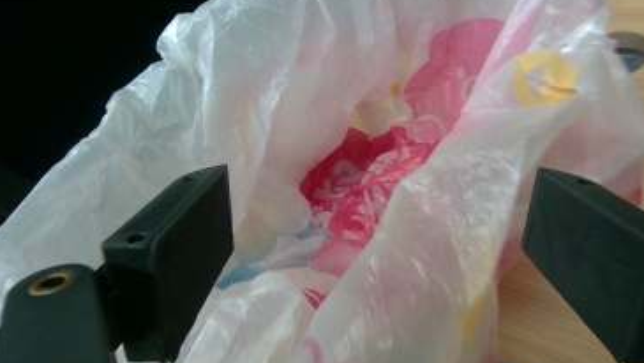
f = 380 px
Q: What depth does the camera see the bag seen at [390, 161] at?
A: 26.1 cm
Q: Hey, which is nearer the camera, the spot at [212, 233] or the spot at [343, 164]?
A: the spot at [212, 233]
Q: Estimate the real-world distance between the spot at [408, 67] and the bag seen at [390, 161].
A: 6.3 cm
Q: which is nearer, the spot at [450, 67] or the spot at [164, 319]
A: the spot at [164, 319]
